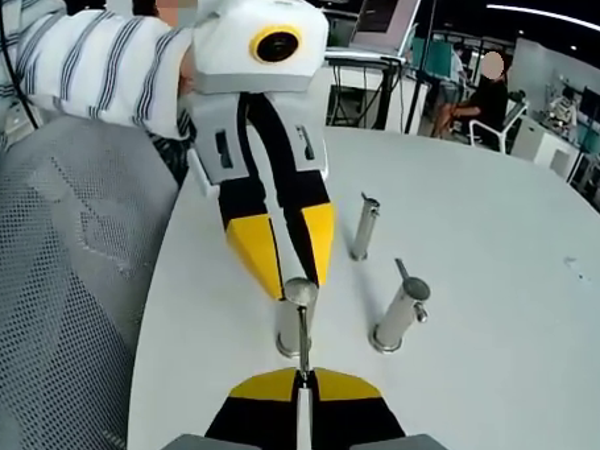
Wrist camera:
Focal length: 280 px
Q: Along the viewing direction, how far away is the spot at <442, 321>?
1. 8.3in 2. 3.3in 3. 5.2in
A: 1.
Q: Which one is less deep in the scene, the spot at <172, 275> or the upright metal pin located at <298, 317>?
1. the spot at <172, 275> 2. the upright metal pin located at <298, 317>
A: 2.
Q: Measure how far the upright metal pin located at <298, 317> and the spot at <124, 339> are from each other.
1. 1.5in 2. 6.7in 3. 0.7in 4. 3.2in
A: 2.
